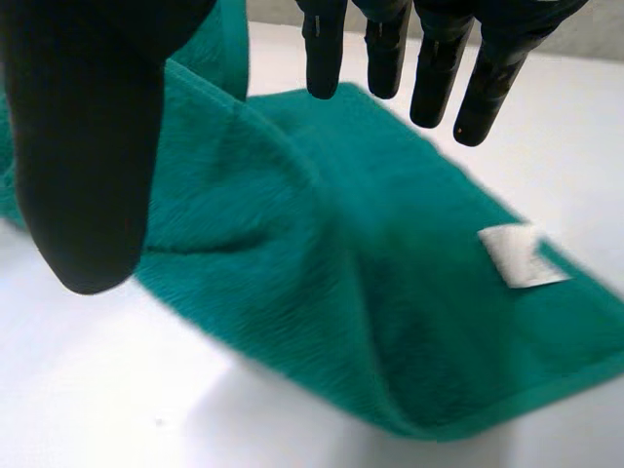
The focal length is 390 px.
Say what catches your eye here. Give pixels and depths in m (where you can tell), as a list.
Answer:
- white label (522, 257): 0.226 m
- towel (322, 274)

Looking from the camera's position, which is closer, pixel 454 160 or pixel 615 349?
pixel 615 349

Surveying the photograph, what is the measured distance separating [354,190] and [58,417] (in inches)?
8.68

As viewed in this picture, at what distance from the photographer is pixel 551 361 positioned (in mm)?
178

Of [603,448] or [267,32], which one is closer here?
[603,448]

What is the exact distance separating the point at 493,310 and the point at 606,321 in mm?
55

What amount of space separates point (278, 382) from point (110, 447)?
75 millimetres

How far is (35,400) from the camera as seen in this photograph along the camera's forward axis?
17.8 cm

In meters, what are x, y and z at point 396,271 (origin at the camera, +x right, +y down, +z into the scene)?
(0.051, 0.024, 0.225)

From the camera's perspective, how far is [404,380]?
0.176 m

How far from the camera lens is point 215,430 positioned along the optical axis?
0.164m

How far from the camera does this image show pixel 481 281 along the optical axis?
0.217 meters

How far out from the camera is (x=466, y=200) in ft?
0.899

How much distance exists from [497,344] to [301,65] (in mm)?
487

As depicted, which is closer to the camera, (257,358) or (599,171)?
(257,358)

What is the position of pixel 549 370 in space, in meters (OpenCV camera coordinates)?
(0.111, 0.064, 0.175)

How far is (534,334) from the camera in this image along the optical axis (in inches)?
7.46

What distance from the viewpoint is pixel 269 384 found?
17.7 cm
